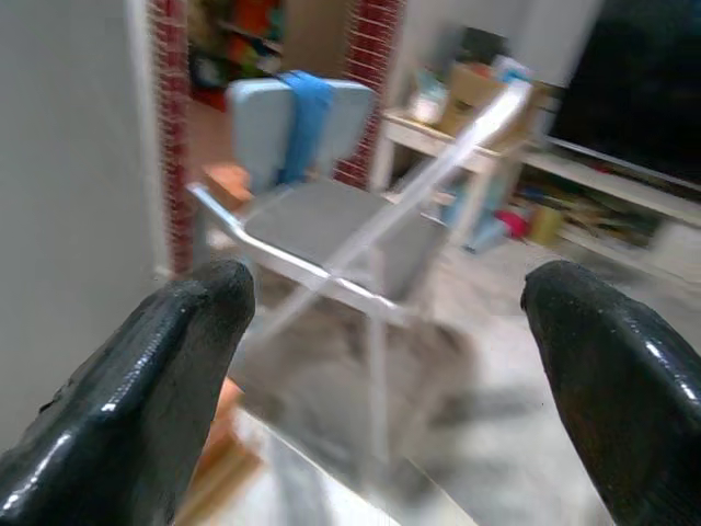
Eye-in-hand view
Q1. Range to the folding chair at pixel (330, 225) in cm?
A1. 88.1

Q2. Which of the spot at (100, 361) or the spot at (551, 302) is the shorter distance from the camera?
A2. spot at (100, 361)

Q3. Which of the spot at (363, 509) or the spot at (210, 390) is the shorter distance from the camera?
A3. spot at (210, 390)

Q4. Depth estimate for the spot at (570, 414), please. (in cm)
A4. 8.4

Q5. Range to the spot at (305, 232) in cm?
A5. 84.7

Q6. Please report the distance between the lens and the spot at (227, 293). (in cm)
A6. 8.7

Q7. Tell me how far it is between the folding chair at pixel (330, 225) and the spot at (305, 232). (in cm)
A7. 6.0

